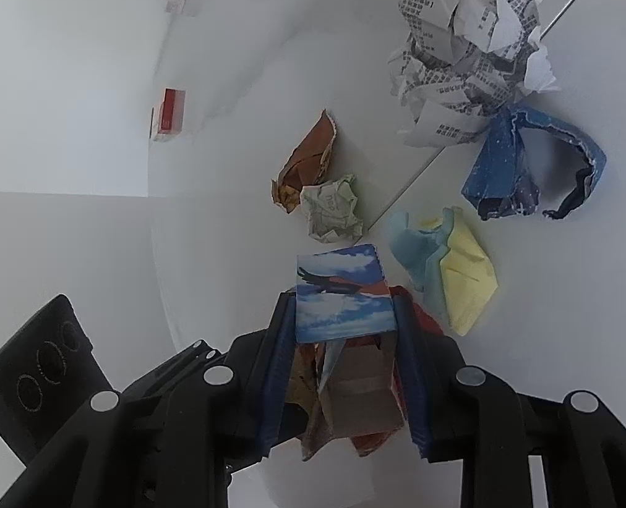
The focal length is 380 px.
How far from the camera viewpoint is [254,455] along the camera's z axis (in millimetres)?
74

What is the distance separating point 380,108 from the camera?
19.6cm

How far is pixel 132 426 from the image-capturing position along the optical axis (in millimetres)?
75

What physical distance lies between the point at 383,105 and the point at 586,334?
153 millimetres

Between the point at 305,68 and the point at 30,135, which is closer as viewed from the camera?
the point at 305,68

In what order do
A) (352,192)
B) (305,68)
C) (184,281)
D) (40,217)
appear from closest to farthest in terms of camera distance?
(352,192)
(305,68)
(184,281)
(40,217)

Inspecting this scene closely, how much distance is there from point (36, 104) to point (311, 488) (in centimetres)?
107.5

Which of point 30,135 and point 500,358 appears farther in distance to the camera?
point 30,135

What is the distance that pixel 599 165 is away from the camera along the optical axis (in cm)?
9.5

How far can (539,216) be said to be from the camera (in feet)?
0.42

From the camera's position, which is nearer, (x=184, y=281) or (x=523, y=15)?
(x=523, y=15)

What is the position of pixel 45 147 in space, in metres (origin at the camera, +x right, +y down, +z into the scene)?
(-0.811, -0.288, 0.906)

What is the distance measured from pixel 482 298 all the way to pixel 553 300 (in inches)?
1.21

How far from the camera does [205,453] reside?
0.06 metres

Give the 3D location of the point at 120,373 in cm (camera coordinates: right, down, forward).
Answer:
(-56.0, 35.8, 97.2)

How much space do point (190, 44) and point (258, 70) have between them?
1.152ft

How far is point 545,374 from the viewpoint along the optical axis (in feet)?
0.41

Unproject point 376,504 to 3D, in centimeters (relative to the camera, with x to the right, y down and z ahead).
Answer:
(3.9, 17.2, 21.6)

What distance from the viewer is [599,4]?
3.50 inches

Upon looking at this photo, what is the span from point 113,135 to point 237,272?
0.87 m

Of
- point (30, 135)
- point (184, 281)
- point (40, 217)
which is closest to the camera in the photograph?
point (184, 281)

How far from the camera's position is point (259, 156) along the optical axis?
0.33 metres

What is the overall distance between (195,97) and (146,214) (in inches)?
32.46
